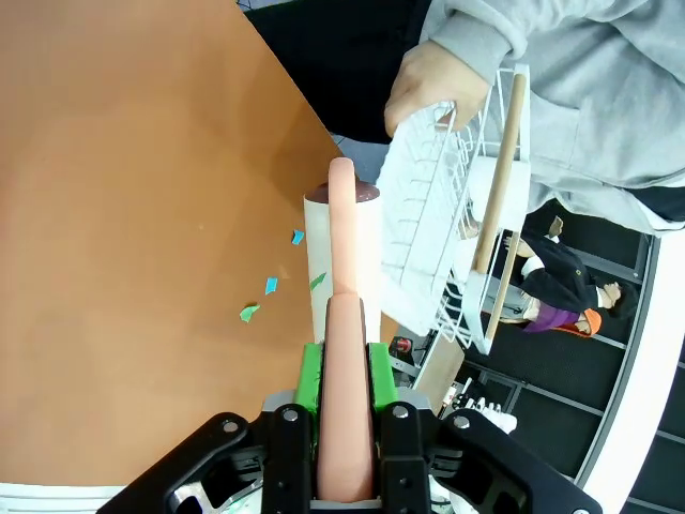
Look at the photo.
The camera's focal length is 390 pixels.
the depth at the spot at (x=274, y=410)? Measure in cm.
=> 10.4 cm
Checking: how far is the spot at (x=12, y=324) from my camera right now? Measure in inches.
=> 10.1 in
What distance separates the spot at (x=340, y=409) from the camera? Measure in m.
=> 0.104 m
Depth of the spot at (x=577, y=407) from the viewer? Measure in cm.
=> 381.8 cm
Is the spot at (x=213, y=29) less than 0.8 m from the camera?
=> yes
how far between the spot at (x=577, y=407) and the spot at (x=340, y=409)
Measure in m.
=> 4.951 m
